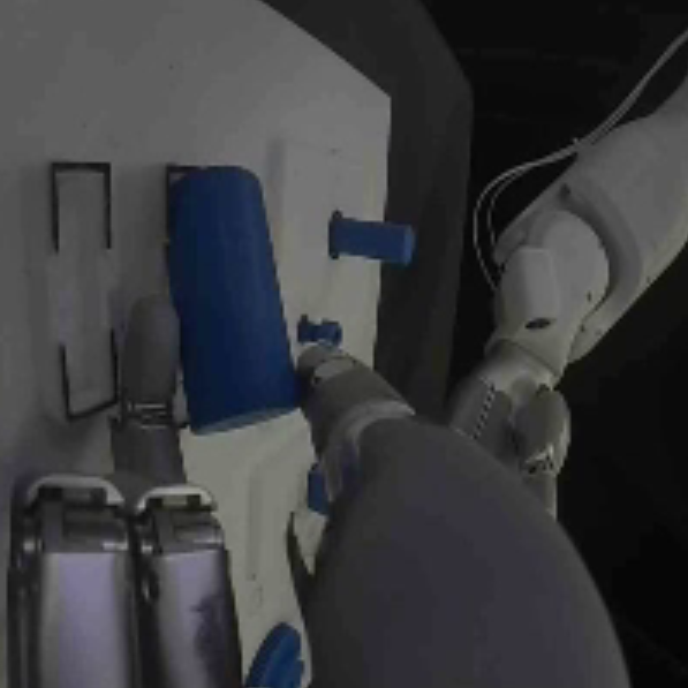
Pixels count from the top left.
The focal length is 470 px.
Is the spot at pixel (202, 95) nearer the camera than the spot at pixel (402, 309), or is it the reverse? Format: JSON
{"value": "spot at pixel (202, 95)"}
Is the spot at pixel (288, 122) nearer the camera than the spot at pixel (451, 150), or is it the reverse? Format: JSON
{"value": "spot at pixel (288, 122)"}
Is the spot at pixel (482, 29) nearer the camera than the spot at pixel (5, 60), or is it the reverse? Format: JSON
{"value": "spot at pixel (5, 60)"}
